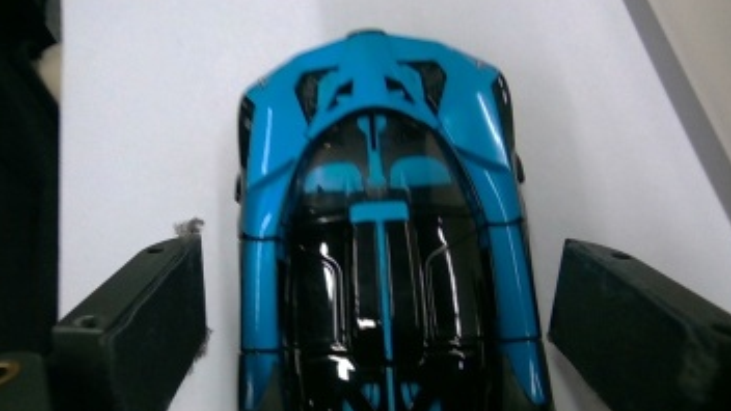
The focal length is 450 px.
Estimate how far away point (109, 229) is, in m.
0.134
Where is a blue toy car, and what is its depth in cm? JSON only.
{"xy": [393, 358], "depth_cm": 8.4}
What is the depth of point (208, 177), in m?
0.136
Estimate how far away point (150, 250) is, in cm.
8.7
